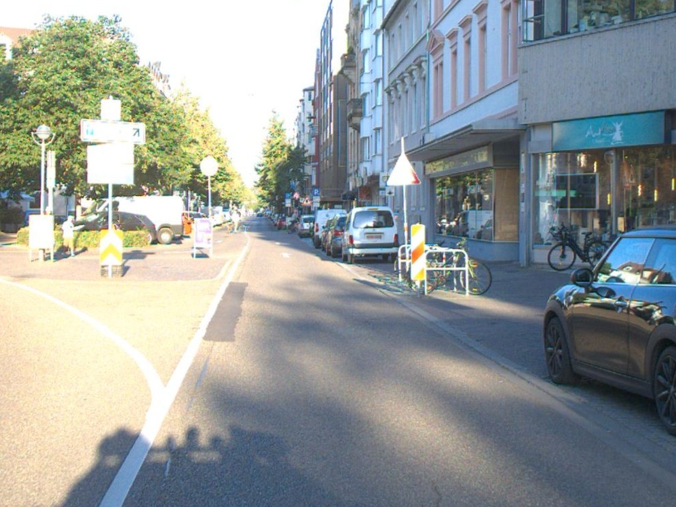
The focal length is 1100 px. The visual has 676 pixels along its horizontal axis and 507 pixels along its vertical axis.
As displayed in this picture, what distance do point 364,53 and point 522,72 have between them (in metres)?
44.9

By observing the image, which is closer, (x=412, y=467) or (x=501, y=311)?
(x=412, y=467)

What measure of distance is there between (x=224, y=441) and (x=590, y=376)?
12.4 feet

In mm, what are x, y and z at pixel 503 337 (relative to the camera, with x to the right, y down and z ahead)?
(2127, 1029, 14252)

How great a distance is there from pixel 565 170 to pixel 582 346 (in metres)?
19.7

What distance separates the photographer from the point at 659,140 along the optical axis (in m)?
24.8

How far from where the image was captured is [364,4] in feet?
235

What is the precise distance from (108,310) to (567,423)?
34.5 feet

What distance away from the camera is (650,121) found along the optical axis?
25.0m

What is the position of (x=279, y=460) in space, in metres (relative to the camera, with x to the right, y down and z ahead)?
(-0.37, 1.26, 7.07)

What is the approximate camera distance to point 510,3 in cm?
3192

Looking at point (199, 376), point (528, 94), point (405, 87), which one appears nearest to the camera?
point (199, 376)

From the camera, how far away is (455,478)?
663cm

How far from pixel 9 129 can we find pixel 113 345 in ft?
114

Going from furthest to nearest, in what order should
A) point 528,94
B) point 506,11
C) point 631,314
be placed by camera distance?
point 506,11, point 528,94, point 631,314

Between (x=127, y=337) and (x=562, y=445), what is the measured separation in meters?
7.32

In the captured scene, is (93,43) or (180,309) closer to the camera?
(180,309)

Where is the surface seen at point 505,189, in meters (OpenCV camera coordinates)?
(5.18, -1.88, 34.05)

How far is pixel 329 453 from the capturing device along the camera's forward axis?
283 inches

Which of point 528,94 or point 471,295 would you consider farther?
point 528,94

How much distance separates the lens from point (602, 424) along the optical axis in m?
8.46

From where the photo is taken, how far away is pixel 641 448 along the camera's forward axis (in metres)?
7.55

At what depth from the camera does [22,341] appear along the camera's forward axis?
13.2m
